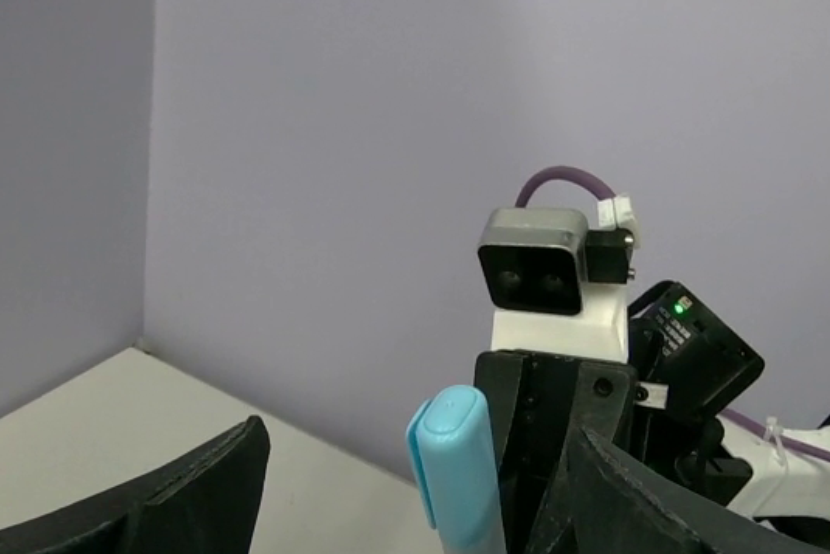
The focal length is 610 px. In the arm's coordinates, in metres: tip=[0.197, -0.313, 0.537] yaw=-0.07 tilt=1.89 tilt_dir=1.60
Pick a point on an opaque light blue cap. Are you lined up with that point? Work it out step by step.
Opaque light blue cap: pixel (449, 436)
Going straight down, the gripper lands at: (417, 439)
Gap right in the image ≈ 0.006 m
Gap up in the image ≈ -0.004 m
Image right, in the arm's axes = (cos(yaw), sin(yaw)) = (cos(-0.07), sin(-0.07)) = (0.998, -0.070)
Image up, in the arm's axes = (-sin(yaw), cos(yaw)) = (0.070, 0.998)
Move = gap right · image right + gap up · image up = 0.006 · (0.998, -0.070) + (-0.004) · (0.070, 0.998) = (0.006, -0.004) m
Goal = tip + move = (0.197, -0.313) + (0.006, -0.004) = (0.203, -0.317) m
Distance to move = √(0.006² + (-0.004)²) = 0.007 m
Lined up (within 0.02 m)? 0.007 < 0.02, so yes
